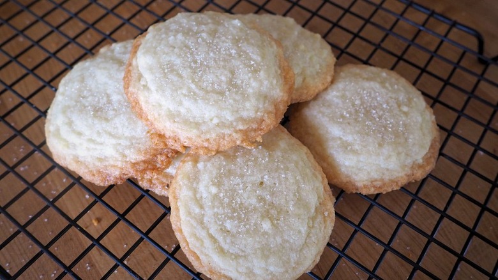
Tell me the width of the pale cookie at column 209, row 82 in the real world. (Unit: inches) around 2.9 in
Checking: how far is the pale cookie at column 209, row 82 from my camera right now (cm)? around 28.5 cm
